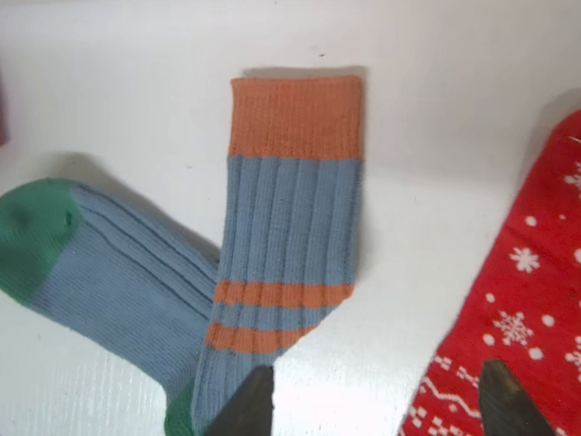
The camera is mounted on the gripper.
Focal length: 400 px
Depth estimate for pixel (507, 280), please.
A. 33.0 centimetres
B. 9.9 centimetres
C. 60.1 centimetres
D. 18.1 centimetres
D
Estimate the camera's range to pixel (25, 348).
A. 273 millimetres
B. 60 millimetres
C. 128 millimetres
A
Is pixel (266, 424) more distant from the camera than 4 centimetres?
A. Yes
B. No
A
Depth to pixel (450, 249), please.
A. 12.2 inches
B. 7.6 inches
B
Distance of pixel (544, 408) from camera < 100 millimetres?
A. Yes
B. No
B
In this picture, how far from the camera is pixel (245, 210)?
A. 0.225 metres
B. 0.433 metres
A
